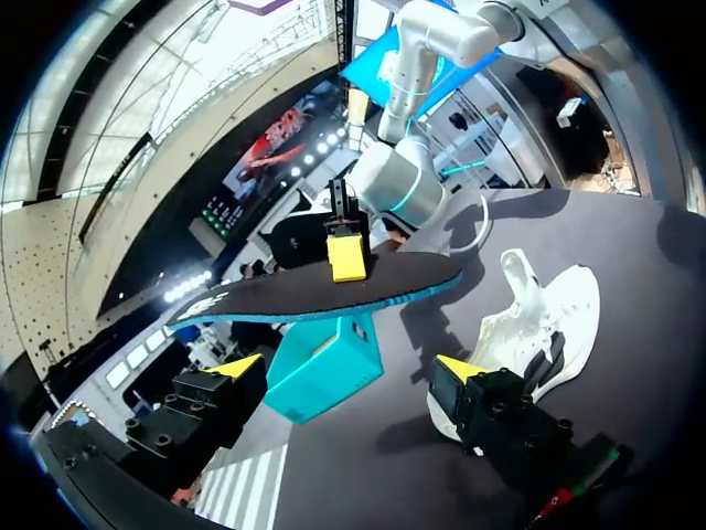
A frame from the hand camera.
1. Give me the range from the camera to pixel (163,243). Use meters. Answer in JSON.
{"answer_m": 4.92}
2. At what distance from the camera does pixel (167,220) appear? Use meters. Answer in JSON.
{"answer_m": 4.76}
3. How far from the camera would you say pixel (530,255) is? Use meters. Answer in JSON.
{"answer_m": 0.37}
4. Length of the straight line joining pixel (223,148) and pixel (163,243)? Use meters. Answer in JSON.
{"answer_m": 3.06}
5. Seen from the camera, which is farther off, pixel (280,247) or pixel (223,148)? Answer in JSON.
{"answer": "pixel (223,148)"}
